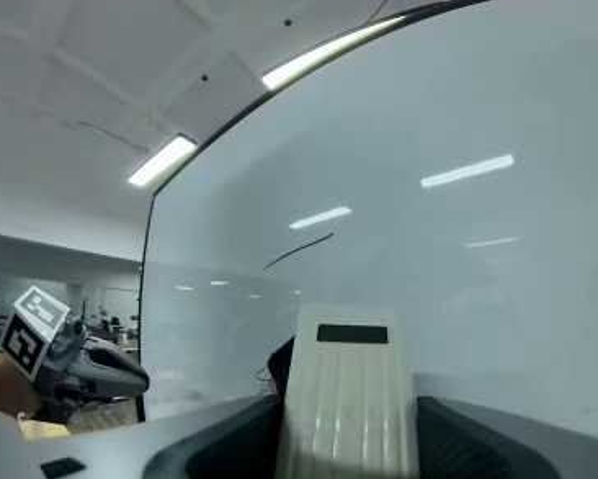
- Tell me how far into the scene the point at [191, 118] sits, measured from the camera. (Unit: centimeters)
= 333.2
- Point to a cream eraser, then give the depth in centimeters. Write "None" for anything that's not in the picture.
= [342, 434], 7.1 cm
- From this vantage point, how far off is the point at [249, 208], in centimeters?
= 37.3
